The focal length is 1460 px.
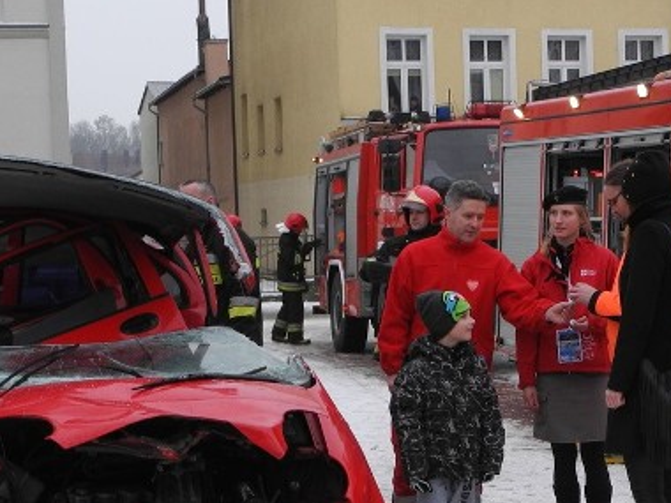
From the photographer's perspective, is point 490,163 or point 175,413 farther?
point 490,163

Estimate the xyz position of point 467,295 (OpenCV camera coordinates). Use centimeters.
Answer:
(59, 20, 655)

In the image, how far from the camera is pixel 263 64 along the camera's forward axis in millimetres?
40273

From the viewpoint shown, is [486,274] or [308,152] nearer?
[486,274]

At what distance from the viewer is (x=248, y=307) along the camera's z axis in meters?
8.16

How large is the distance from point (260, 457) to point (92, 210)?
1714 millimetres

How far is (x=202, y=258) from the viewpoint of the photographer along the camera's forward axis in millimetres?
7432

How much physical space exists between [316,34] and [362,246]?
1761 cm

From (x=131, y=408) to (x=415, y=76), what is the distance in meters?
28.5

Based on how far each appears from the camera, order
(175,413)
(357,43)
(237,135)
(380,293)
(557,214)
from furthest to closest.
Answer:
(237,135) → (357,43) → (380,293) → (557,214) → (175,413)

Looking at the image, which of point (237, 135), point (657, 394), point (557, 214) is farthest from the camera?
point (237, 135)

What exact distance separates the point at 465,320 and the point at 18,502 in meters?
1.99

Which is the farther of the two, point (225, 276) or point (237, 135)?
point (237, 135)

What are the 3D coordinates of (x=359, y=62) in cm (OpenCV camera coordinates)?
(54, -421, 3267)

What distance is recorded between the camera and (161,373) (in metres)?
5.51

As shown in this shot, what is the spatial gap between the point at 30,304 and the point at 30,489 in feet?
6.56

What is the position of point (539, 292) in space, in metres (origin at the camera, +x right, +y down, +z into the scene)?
(1.00, 0.20, 7.10)

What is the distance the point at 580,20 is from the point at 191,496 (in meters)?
29.7

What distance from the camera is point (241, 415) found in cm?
496

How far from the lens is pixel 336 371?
51.4 ft

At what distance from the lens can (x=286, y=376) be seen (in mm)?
5613

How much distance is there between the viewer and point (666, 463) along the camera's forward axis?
19.0 feet

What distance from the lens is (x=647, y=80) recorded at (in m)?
11.7
